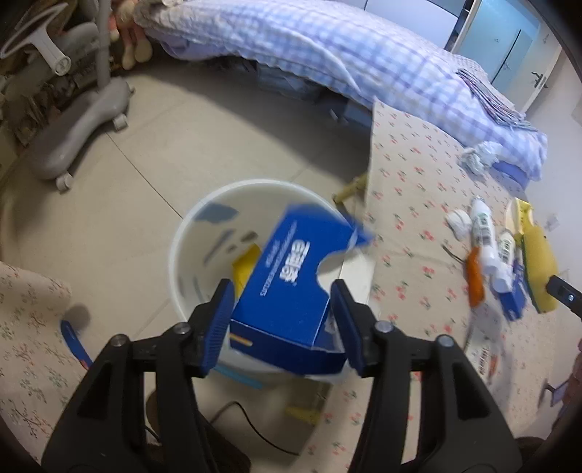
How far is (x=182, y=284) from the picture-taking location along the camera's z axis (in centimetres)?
18.3

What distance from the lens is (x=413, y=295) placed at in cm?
18.8

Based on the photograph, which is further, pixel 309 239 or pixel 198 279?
pixel 198 279

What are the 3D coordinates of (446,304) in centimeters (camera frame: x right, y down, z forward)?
(17.6, 8.1, 18.3)

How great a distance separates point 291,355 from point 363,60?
22.49 inches

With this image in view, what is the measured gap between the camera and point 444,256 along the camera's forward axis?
0.687ft

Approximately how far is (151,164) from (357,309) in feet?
2.297

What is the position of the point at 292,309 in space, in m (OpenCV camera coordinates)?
(0.005, 0.041, 0.111)

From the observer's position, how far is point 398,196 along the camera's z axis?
0.808ft

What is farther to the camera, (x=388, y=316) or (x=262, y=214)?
(x=262, y=214)

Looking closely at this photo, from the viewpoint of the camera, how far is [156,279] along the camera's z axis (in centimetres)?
45.0

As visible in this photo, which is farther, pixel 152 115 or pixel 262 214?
pixel 152 115

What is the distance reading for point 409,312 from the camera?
0.181 m

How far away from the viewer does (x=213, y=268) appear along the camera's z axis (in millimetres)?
310

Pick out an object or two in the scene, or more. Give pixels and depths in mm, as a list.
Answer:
- white bin (189, 233): 197 mm

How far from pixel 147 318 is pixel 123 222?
267mm

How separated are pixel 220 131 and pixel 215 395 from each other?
753mm

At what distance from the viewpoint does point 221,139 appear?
0.663 meters
